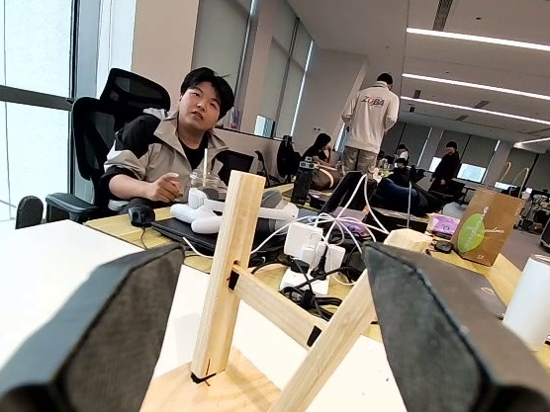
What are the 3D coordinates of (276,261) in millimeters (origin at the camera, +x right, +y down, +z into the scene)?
(3, 126, 673)

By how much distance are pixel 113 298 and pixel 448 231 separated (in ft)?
5.26

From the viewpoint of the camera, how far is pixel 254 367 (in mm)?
318

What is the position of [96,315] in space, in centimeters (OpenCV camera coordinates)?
(-3.6, 2.2, 5.9)

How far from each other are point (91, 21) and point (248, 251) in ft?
6.01

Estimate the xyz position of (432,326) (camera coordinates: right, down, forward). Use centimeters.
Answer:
(3.4, 2.6, 6.3)

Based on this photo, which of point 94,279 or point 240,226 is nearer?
point 94,279

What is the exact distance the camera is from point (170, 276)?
0.09 m

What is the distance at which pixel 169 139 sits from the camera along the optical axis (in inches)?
46.44

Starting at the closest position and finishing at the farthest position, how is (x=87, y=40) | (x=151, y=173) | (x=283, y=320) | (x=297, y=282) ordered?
(x=283, y=320)
(x=297, y=282)
(x=151, y=173)
(x=87, y=40)

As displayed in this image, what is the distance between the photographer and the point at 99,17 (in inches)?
61.36

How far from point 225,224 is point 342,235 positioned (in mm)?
447

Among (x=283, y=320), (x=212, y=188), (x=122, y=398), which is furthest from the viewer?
(x=212, y=188)

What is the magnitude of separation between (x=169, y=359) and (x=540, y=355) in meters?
0.66

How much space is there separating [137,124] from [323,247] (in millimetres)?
905

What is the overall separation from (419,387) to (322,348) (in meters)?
0.15

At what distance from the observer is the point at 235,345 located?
1.253 ft

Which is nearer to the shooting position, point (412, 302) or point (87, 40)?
point (412, 302)

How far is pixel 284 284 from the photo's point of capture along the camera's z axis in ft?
1.84

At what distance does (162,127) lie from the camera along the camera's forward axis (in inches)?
46.30

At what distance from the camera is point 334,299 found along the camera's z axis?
0.53 m

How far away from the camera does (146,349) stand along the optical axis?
0.250ft
